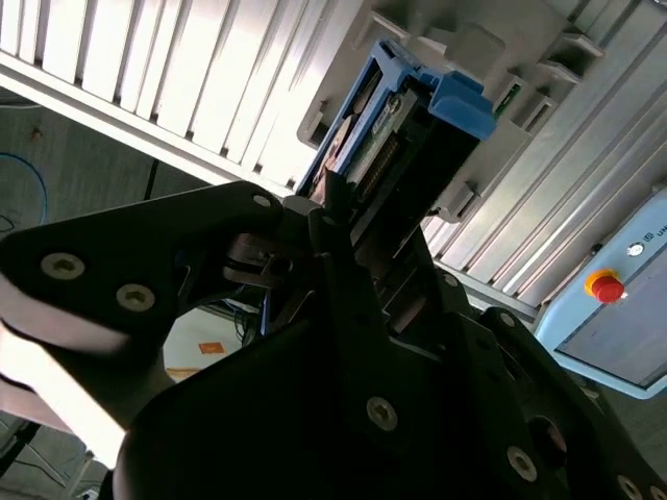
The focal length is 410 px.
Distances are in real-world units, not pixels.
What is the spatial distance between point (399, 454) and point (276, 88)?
1.305 feet

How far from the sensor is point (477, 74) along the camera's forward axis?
26.1cm

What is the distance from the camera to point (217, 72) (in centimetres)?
40.0

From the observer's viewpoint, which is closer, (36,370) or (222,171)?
(36,370)

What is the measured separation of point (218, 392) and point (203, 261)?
4.1cm

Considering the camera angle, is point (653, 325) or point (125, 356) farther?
point (653, 325)

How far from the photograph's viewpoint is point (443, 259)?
19.63 inches

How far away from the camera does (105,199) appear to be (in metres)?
1.37

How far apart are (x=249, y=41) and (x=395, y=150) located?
31.6cm

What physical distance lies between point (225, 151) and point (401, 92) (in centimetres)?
33.6

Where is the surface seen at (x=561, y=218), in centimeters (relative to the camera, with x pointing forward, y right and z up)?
(46.5, 26.0, 3.4)

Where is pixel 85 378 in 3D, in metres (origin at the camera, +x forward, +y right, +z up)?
(0.065, -0.039, -0.021)

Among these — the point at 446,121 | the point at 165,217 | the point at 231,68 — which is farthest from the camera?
the point at 231,68

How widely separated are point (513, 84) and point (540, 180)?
12.3cm

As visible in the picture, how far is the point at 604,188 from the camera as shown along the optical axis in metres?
0.45

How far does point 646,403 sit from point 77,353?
2449mm

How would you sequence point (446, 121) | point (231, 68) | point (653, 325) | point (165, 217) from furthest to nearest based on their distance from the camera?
point (653, 325) → point (231, 68) → point (446, 121) → point (165, 217)

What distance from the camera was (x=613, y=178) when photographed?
44.0 cm

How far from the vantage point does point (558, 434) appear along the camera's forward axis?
0.09 metres

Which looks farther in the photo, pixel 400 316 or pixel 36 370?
pixel 400 316

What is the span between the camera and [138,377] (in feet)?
0.23

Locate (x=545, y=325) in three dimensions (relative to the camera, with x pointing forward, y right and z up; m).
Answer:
(0.493, 0.256, -0.093)

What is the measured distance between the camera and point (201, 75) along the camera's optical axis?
40.2 cm
